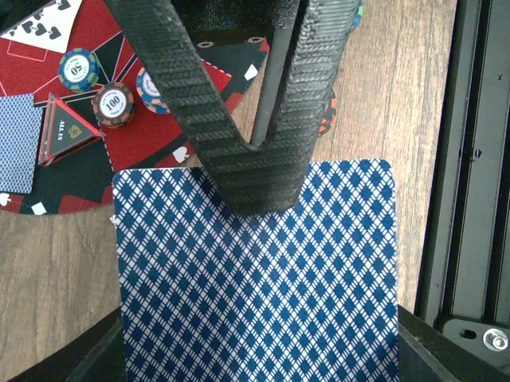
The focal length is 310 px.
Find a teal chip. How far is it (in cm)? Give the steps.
Position in the image: (80, 71)
Opposite edges: (64, 55), (94, 85)
Size in the image = sqrt((94 - 64)^2 + (85 - 55)^2) = 42 px
Real size ≈ 4.2 cm
Distance = focal length * real size / size in the image = 310 * 4.2 / 42 = 31.0 cm
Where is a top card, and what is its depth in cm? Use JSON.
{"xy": [261, 274], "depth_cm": 6.5}
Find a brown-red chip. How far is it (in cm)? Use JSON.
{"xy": [112, 103], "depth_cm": 28.1}
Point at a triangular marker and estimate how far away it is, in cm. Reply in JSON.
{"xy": [68, 132], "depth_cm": 29.0}
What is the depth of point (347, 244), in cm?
6.5
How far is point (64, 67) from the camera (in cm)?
29.2
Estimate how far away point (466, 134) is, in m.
0.244
